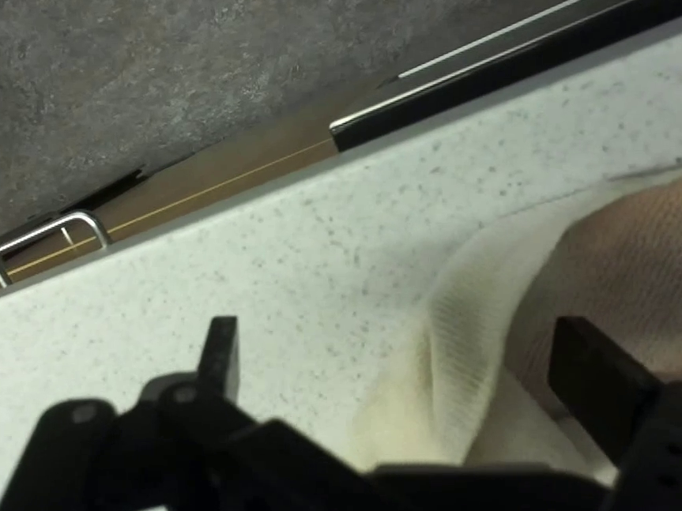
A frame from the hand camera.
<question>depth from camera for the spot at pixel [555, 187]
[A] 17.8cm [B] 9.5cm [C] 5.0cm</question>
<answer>[A] 17.8cm</answer>
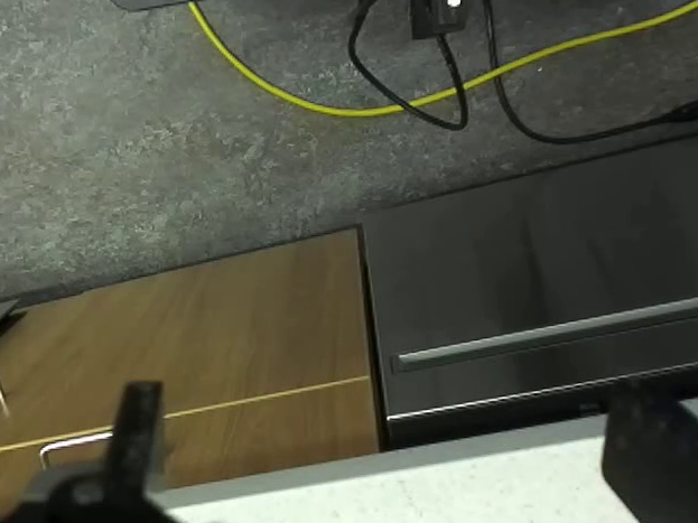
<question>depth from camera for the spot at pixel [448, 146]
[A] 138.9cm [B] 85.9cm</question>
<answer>[A] 138.9cm</answer>
